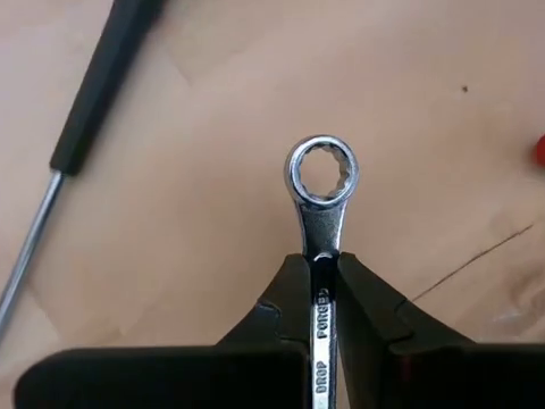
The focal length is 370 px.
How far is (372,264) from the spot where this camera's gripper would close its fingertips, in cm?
2.7

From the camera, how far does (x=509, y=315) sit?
0.430ft

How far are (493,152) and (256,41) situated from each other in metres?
0.10

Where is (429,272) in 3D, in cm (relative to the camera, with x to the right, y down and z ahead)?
(5.6, 2.4, 12.8)

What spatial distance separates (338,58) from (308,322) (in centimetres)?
9.6

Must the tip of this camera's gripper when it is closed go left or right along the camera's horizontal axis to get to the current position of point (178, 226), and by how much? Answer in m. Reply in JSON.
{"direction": "left", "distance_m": 0.044}

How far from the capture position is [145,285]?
119 mm

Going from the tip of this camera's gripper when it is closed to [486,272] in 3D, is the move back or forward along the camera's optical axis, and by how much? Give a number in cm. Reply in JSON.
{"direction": "forward", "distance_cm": 2.2}

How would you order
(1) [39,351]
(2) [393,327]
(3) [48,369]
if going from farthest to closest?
1. (1) [39,351]
2. (2) [393,327]
3. (3) [48,369]

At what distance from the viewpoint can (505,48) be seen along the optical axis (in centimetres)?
13.4

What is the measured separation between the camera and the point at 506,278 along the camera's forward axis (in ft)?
0.43

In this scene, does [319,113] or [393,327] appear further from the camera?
[319,113]

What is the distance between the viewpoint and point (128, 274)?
4.65 inches

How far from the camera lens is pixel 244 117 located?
123 mm

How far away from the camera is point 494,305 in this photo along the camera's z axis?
0.13 meters

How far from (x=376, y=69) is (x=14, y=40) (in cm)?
11.8

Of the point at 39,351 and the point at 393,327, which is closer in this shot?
the point at 393,327

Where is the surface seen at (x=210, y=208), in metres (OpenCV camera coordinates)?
(-0.020, 0.001, 0.121)

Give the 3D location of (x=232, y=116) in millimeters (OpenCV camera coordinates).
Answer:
(-13, -29, 123)

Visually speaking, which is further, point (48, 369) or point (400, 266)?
point (400, 266)

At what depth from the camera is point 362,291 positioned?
0.08 metres

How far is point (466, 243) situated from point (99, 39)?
13.9cm

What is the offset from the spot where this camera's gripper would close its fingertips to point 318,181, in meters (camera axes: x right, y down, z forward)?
(0.002, -0.028, 0.016)

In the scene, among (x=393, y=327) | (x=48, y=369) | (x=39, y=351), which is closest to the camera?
(x=48, y=369)

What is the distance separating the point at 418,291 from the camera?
5.03 inches

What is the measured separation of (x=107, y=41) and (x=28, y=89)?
0.03 meters
